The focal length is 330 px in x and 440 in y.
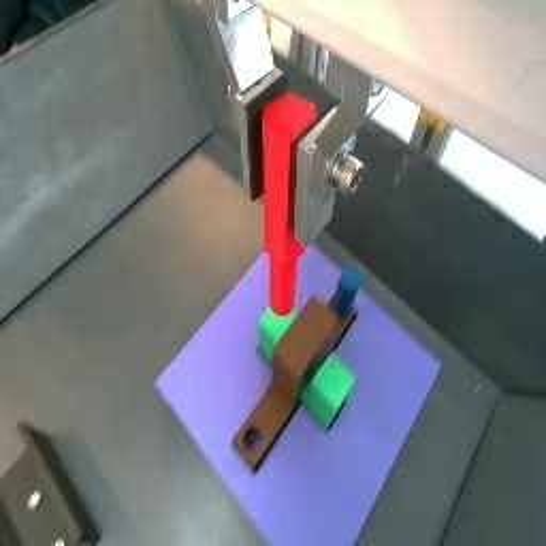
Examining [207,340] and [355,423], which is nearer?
[355,423]

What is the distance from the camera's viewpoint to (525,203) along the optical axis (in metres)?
0.316

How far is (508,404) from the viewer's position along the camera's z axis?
395 millimetres

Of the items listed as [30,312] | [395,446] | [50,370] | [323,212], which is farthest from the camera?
[30,312]

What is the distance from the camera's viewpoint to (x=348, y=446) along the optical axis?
1.118 ft

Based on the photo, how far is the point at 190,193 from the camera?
549 mm

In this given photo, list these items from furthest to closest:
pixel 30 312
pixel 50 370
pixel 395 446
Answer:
pixel 30 312
pixel 50 370
pixel 395 446

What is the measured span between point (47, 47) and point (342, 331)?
1.652ft

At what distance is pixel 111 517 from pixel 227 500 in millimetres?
126

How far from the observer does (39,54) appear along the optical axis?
465mm

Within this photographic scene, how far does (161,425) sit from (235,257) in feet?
0.661

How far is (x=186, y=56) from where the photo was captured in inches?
22.49

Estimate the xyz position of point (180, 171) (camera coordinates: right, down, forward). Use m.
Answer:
(-0.148, -0.130, 0.568)

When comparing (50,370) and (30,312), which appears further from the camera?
(30,312)

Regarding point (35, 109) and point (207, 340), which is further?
point (35, 109)

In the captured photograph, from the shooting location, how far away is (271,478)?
328 mm

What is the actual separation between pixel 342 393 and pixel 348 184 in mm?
232

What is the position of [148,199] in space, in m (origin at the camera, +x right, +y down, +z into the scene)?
(-0.194, -0.090, 0.544)

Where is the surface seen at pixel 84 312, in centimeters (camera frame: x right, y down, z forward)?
(-25.5, 4.2, 46.1)

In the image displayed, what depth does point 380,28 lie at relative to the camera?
65 mm

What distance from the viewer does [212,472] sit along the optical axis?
380 millimetres

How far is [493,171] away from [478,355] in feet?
0.579

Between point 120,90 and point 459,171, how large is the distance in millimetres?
486
